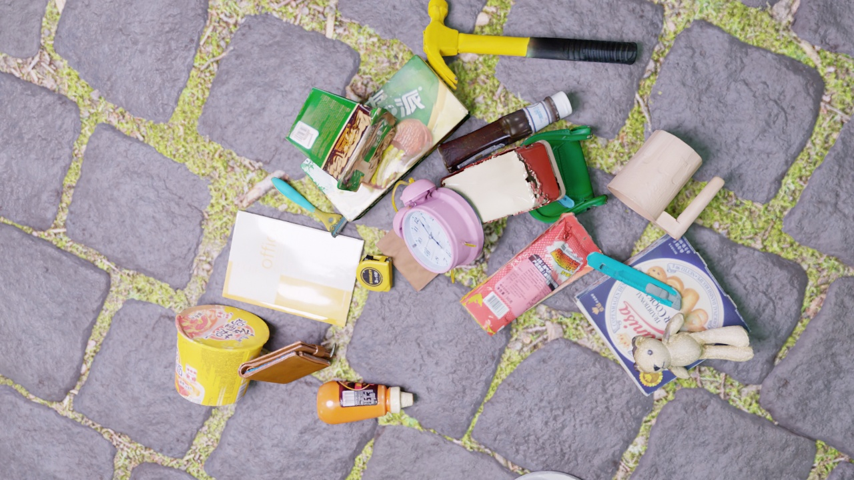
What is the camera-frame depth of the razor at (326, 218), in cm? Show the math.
Opposite edges: (275, 176), (340, 231)
Actual size across the line of sight ≈ 13.2 cm
Apparent size = √((340 - 275)² + (231 - 176)²) = 85 px
Focal length ≈ 610 px
Distance = focal length · actual size / apparent size = 610 · 13.2 / 85 = 94.7 cm
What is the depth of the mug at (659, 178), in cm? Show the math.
Opposite edges: (632, 155), (702, 211)
Actual size across the line of sight ≈ 12.5 cm
Apparent size = √((702 - 632)² + (211 - 155)²) = 90 px
Distance = focal length · actual size / apparent size = 610 · 12.5 / 90 = 84.7 cm
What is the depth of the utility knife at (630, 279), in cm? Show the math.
Opposite edges: (588, 255), (681, 303)
Actual size across the line of sight ≈ 15.0 cm
Apparent size = √((681 - 588)² + (303 - 255)²) = 105 px
Distance = focal length · actual size / apparent size = 610 · 15.0 / 105 = 87.1 cm
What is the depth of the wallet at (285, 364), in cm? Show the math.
Opposite edges: (248, 379), (328, 348)
Actual size across the line of sight ≈ 12.9 cm
Apparent size = √((328 - 248)² + (379 - 348)²) = 86 px
Distance = focal length · actual size / apparent size = 610 · 12.9 / 86 = 91.5 cm
